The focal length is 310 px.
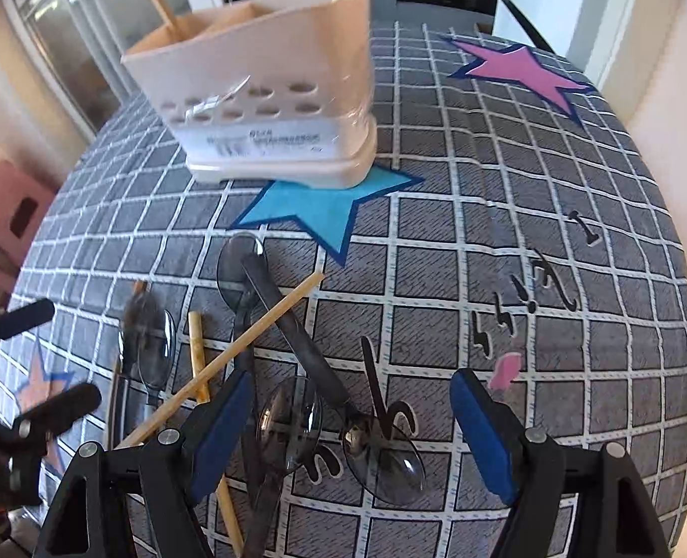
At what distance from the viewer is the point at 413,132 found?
0.23 meters

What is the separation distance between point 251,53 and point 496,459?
0.19m

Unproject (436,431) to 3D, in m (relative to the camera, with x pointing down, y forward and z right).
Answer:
(0.078, 0.140, 0.048)

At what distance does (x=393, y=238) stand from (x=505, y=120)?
7.10 inches

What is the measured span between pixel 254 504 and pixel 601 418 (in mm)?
211

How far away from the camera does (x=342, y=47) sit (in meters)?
0.12

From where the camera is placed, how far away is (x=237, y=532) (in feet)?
0.39

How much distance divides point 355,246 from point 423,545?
180mm

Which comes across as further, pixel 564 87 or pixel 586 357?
pixel 564 87

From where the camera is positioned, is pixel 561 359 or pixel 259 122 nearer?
pixel 561 359

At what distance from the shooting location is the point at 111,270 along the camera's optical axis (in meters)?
0.21

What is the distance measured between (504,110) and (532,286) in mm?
196

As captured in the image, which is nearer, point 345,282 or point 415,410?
point 415,410

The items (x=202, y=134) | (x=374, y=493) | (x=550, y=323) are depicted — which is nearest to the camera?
(x=374, y=493)

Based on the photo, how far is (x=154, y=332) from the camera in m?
0.18

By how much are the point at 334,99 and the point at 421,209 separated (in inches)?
3.61

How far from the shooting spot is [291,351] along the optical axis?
16.6 cm

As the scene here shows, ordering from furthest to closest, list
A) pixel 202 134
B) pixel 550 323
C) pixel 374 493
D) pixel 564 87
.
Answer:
pixel 564 87 → pixel 202 134 → pixel 550 323 → pixel 374 493

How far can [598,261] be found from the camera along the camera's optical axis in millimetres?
167

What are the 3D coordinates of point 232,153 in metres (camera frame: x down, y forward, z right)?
(-0.091, 0.201, -0.080)

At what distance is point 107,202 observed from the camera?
253 mm

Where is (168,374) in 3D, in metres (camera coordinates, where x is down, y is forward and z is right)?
(0.059, 0.168, -0.112)

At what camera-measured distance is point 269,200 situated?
8.49 inches
